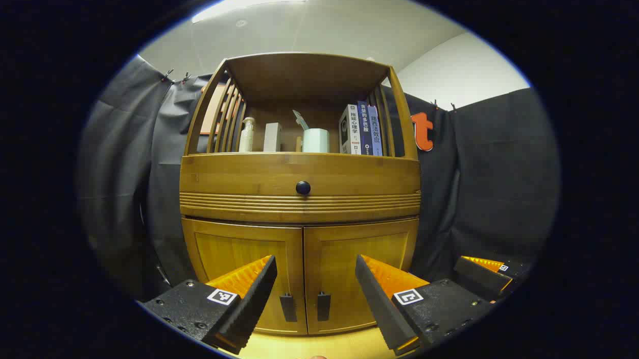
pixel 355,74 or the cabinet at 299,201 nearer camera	the cabinet at 299,201
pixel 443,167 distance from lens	74 cm
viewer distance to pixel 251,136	50 cm
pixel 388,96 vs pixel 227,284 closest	pixel 227,284
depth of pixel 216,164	27 cm
